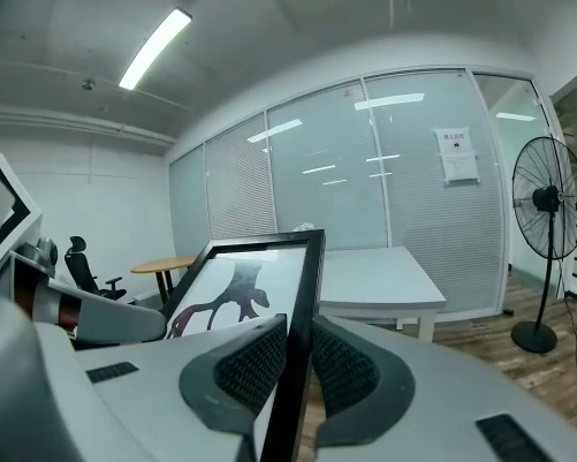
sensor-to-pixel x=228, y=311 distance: 0.13 m
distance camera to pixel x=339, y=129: 1.48 m
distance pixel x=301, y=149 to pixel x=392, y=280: 1.48 m
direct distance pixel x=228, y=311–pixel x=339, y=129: 1.78 m
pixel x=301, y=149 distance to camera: 1.66 m
